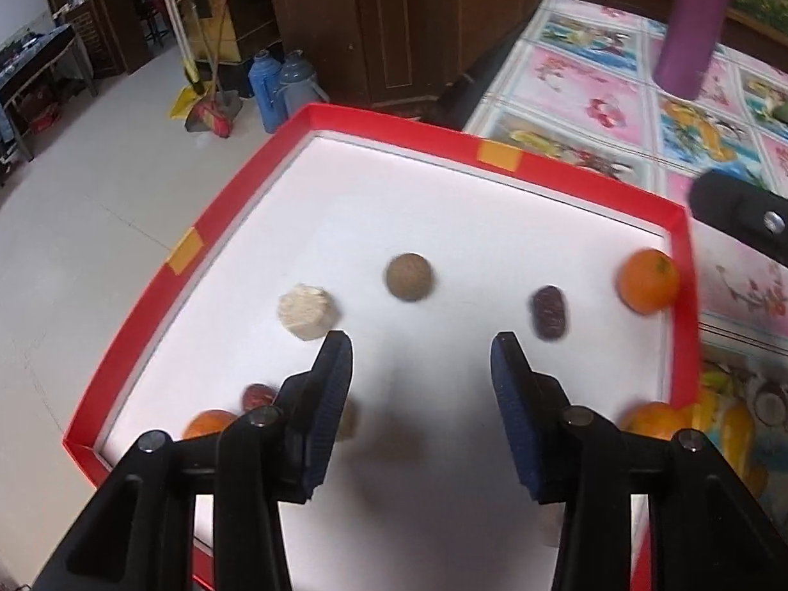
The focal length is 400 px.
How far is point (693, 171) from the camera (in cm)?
27.0
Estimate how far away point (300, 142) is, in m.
0.258
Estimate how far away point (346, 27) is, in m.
1.285
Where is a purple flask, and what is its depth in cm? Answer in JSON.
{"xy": [701, 4], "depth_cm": 26.7}
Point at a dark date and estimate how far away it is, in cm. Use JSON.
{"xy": [549, 313], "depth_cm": 17.3}
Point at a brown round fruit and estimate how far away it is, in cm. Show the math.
Location: (409, 277)
Edge pixels: (398, 255), (421, 301)
Apparent span = sqrt((421 - 398)**2 + (301 - 255)**2) = 51 px
Physical span ~ 2.5 cm
Distance = focal length * physical span / apparent span = 400 * 2.5 / 51 = 19.6 cm
